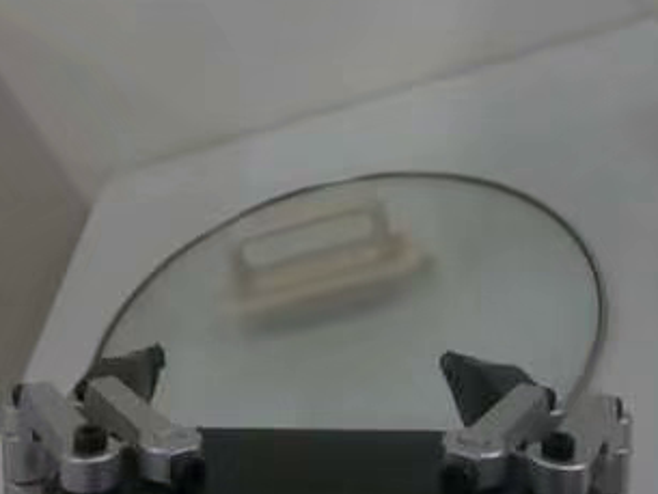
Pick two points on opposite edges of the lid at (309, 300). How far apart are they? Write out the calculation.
True size ≈ 27.5 cm
Edges: (128, 300), (602, 300)
Size in pixels = 602 − 128 = 474 px
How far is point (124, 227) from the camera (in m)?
0.552
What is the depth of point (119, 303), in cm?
46.1
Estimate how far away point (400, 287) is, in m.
0.390
